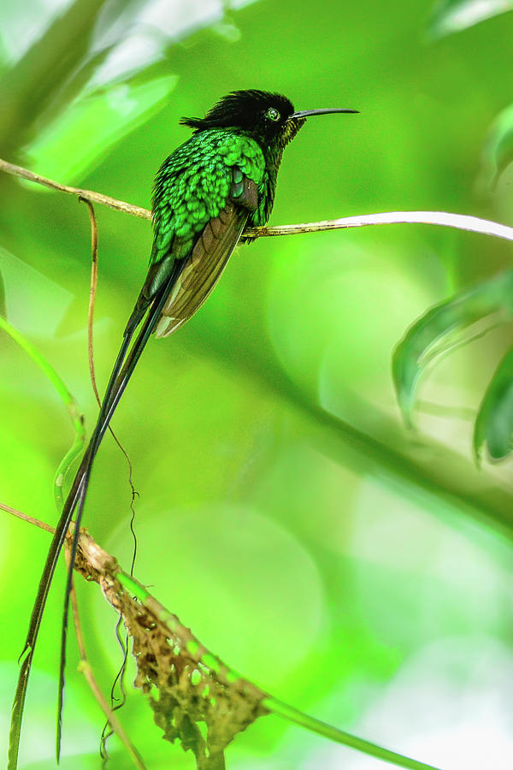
**Camera-to-hummingbird located at (x=178, y=280) range?
1) 44.4 cm
2) 30.1 cm**
2)

**Estimate the distance between the camera and the blurred leaf located at (x=96, y=127).
1) 73.6 cm
2) 36.7 cm**
2)

**Point (x=429, y=342) vs point (x=103, y=490): is the first one nearer the camera?
1) Yes
2) No**
1)

